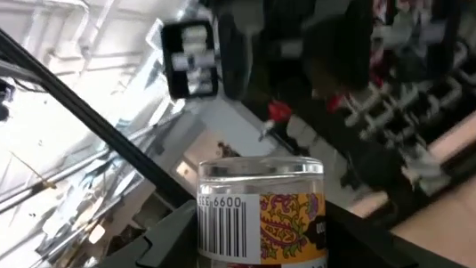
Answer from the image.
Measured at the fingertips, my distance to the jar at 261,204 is 1.2 inches.
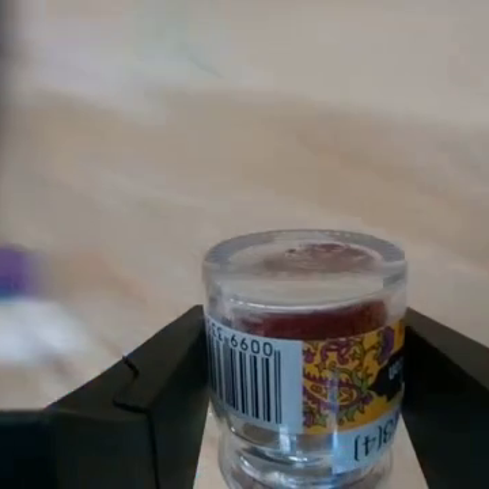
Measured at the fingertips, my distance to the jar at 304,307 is 1.4 inches.
